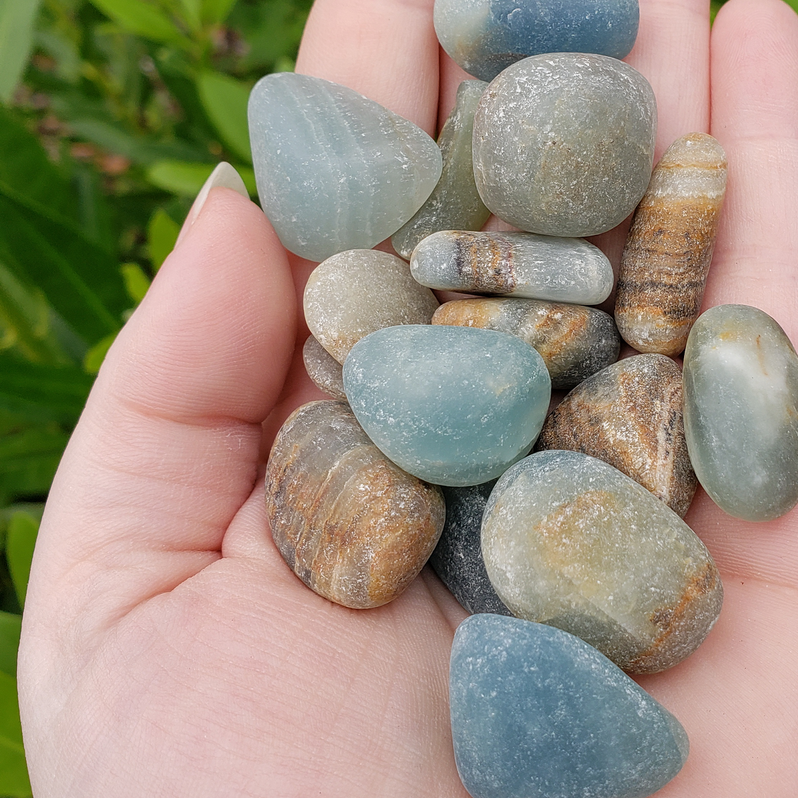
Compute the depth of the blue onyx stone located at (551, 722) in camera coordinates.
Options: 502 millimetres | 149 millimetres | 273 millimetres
149 millimetres
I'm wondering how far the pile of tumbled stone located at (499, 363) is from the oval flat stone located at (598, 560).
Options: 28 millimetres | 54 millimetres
28 millimetres
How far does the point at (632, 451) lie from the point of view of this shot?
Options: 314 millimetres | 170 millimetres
170 millimetres
